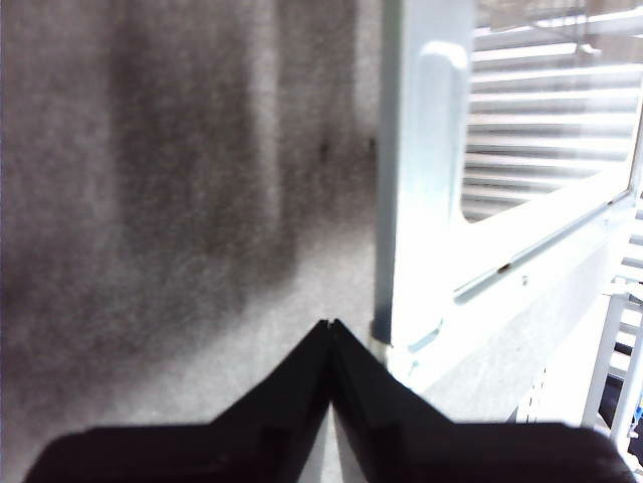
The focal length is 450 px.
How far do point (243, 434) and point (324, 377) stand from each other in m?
0.050

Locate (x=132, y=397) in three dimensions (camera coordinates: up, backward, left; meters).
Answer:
(-0.038, -0.111, 0.048)

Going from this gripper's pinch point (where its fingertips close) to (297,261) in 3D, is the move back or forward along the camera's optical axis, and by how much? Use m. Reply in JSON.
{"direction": "forward", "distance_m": 0.019}

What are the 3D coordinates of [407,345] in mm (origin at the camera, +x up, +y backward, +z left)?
(-24, -107, -18)

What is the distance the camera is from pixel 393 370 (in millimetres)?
104

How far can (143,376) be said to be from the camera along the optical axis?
11.2cm

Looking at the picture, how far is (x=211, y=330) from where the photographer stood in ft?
0.406

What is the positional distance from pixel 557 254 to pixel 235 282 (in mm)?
120

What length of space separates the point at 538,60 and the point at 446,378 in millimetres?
173

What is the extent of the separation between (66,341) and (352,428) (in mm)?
62

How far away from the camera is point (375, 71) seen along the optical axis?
0.149 metres

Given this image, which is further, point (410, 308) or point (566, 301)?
point (566, 301)

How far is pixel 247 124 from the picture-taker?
11.8 centimetres

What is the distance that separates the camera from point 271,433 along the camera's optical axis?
63 mm

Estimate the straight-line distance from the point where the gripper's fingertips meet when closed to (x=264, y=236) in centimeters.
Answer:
3.7

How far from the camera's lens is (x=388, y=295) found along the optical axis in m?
0.099

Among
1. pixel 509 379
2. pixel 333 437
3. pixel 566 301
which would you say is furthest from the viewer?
pixel 566 301

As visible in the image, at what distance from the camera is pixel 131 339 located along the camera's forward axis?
0.351 ft

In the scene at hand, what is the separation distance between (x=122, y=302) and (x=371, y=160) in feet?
0.299

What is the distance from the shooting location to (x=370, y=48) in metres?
0.144

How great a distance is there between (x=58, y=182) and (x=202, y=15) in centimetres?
4.8

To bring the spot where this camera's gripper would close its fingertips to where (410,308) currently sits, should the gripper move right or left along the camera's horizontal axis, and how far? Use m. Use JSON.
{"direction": "right", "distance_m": 0.018}

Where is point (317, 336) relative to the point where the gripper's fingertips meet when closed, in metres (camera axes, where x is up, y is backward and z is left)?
(0.006, 0.006, 0.004)

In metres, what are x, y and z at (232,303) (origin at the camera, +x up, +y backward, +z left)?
(-0.017, -0.127, 0.027)

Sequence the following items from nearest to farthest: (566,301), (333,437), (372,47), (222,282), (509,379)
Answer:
1. (222,282)
2. (372,47)
3. (333,437)
4. (509,379)
5. (566,301)
